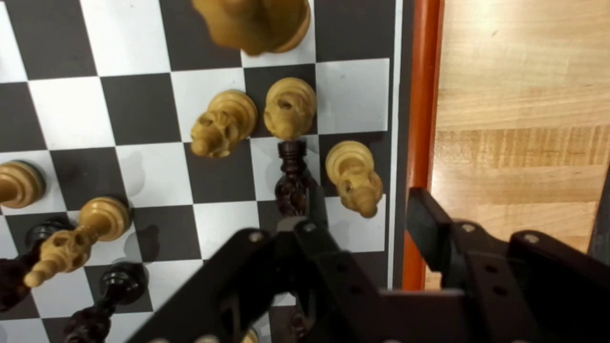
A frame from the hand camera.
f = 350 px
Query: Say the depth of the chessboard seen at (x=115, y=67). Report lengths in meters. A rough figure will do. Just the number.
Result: 0.19
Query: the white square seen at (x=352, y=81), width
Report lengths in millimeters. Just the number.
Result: 40
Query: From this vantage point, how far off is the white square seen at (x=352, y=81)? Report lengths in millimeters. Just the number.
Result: 195
